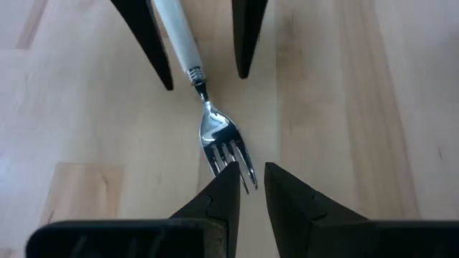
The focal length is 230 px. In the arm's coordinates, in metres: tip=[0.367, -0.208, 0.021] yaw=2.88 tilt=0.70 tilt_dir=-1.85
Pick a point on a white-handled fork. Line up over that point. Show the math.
White-handled fork: pixel (208, 122)
Going straight down, the gripper lands at: (248, 179)
Offset right in the image ≈ -0.025 m
Offset up in the image ≈ 0.035 m
Image right, in the arm's axes = (cos(yaw), sin(yaw)) = (cos(2.88), sin(2.88)) = (-0.966, 0.259)
Image up, in the arm's axes = (-sin(yaw), cos(yaw)) = (-0.259, -0.966)
Move = offset right * image right + offset up * image up = -0.025 * (-0.966, 0.259) + 0.035 * (-0.259, -0.966) = (0.015, -0.040) m
Goal = tip + move = (0.367, -0.208) + (0.015, -0.040) = (0.382, -0.248) m
Distance to move = sqrt(0.015^2 + (-0.040)^2) = 0.043 m
Lined up already (within 0.02 m)? 0.043 >= 0.02, so no
